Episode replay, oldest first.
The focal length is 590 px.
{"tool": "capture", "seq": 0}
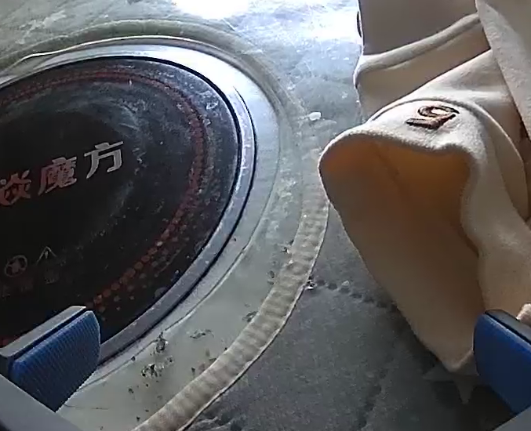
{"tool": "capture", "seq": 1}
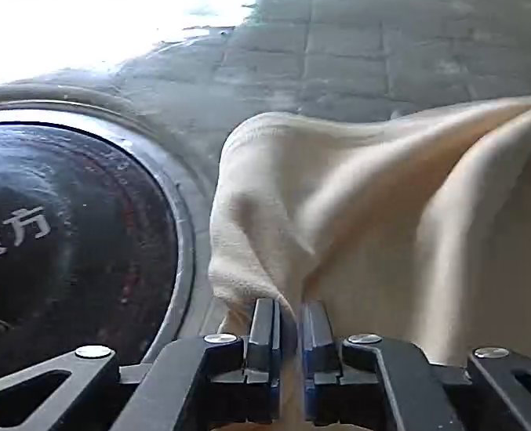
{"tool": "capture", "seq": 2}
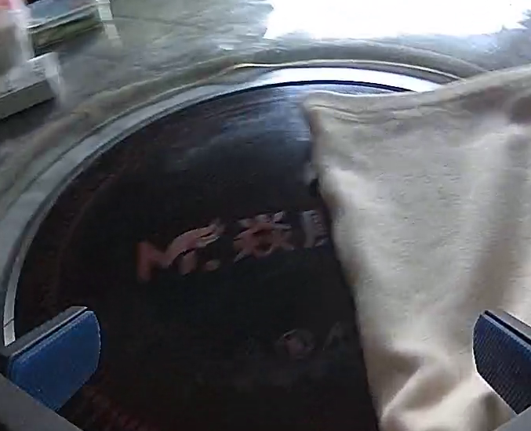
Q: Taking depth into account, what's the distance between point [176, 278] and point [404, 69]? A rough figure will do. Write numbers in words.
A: Seventeen centimetres
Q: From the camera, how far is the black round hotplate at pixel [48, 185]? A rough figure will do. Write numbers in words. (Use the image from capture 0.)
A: Twenty-seven centimetres
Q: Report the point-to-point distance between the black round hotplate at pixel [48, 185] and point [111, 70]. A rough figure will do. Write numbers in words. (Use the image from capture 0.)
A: Ten centimetres
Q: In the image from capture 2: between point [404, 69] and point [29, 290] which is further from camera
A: Point [404, 69]
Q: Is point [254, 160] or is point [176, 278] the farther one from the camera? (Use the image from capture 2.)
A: Point [254, 160]
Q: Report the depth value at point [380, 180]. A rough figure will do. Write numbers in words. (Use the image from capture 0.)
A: Eighteen centimetres
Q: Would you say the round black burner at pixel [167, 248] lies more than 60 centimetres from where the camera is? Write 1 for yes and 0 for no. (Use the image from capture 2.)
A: 0
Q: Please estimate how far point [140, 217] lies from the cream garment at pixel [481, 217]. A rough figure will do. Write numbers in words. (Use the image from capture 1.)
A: Fifteen centimetres
